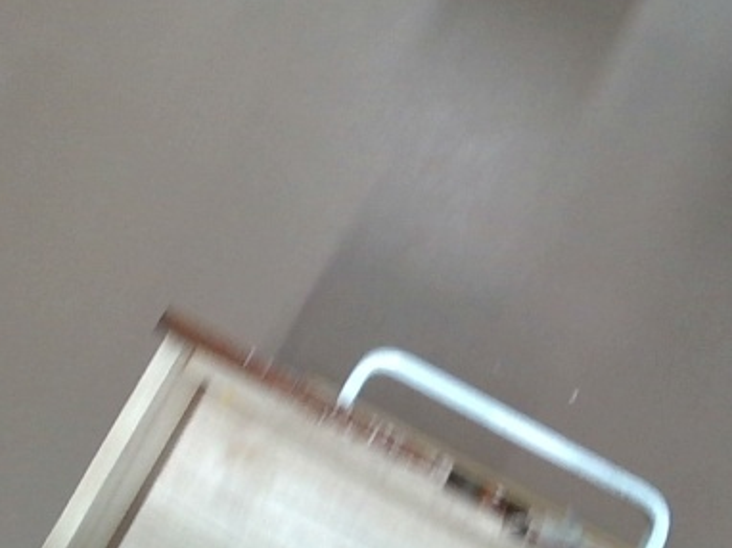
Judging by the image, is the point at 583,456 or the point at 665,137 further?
the point at 665,137

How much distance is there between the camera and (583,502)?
1.540ft

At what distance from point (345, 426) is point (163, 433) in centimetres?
10.5

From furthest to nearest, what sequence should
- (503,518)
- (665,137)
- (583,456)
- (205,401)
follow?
(665,137), (583,456), (205,401), (503,518)

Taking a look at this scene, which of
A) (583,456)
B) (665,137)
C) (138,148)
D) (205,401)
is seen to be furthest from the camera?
(138,148)

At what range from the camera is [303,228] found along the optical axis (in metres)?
0.52

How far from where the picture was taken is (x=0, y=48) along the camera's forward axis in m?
0.57

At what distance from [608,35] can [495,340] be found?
0.23 metres

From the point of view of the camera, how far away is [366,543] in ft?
1.19

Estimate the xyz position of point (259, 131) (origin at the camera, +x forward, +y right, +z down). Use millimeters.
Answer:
(538, -73, -98)

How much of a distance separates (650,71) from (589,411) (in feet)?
0.79

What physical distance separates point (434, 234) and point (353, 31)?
0.516 feet

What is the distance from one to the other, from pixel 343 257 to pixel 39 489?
0.26m

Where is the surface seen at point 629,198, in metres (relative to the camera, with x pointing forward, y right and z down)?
(0.503, 0.181, -0.052)

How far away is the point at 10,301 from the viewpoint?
20.97 inches

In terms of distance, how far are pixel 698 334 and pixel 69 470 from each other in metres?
0.43

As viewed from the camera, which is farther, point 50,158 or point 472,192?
point 50,158

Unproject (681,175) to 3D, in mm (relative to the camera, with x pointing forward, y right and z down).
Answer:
(502, 218, -68)

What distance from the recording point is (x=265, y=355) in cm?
50.9

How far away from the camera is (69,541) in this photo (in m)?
0.33

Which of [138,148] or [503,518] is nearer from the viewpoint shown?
[503,518]

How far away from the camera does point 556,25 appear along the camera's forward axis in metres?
0.53

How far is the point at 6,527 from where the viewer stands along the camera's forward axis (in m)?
0.51
